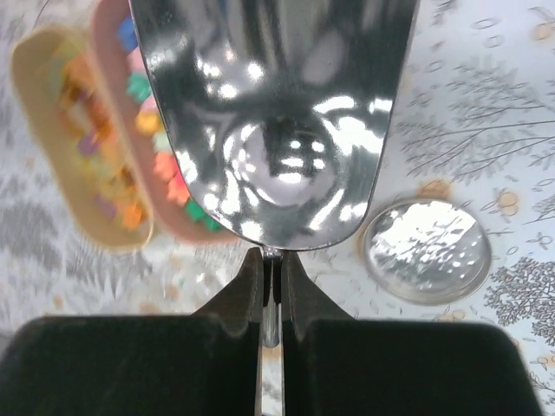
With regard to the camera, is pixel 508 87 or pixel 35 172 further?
pixel 35 172

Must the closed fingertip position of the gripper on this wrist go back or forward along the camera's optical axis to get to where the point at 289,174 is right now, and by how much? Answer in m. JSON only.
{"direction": "back", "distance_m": 0.040}

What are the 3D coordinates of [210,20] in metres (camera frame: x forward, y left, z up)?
(0.087, 0.017, 0.049)

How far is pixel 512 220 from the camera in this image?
22.3 cm

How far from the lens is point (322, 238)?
11.8 centimetres

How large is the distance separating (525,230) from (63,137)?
1.271 feet

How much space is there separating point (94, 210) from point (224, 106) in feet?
0.945

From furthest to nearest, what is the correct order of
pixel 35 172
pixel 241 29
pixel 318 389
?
pixel 35 172 > pixel 241 29 > pixel 318 389

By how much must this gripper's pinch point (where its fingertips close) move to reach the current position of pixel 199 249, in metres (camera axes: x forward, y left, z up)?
(0.188, 0.076, -0.018)

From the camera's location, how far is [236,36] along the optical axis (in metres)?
0.091

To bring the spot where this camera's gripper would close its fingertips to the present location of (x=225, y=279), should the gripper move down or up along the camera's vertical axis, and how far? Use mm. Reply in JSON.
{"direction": "down", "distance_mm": 48}

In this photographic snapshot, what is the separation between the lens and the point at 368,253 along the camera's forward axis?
0.267 meters

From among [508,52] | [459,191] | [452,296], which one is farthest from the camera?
[452,296]

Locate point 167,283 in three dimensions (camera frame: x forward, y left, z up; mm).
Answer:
(374, 121, -79)

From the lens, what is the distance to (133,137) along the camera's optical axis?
0.268 meters

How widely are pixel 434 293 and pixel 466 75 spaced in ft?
0.510

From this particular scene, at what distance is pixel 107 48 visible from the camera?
0.823 feet

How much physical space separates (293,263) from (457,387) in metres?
0.089

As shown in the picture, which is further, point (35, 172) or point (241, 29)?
point (35, 172)

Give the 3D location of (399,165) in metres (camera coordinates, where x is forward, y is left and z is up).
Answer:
(0.237, -0.085, 0.033)

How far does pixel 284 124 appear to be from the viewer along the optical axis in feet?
0.342

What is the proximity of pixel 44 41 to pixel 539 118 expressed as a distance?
0.360 m

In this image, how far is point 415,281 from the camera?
26.2 centimetres

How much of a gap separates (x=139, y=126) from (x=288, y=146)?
8.03 inches

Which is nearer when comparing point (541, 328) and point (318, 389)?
point (318, 389)

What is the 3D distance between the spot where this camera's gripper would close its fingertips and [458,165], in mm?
149

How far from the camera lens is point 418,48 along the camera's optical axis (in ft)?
0.679
